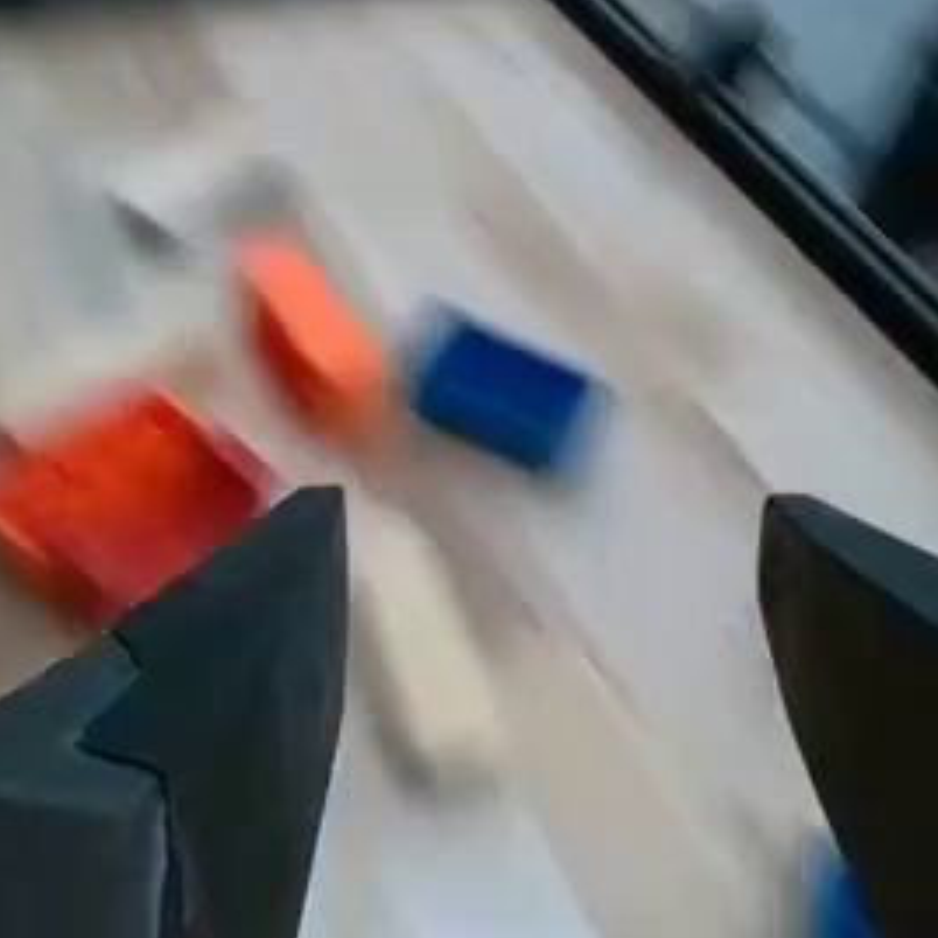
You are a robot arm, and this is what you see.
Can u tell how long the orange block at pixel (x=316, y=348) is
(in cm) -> Approximately 7.4 cm.
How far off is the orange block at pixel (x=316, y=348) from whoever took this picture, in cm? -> Approximately 36.2 cm.
